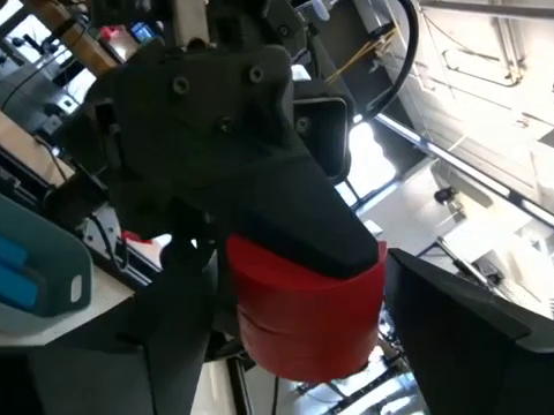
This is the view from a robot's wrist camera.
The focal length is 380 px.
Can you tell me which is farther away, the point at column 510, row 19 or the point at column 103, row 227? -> The point at column 510, row 19.
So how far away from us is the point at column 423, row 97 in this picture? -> About 4.68m.
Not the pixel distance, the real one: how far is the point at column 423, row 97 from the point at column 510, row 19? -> About 1.79m.
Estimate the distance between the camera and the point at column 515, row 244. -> About 4.75m.
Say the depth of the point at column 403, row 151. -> About 5.27m.
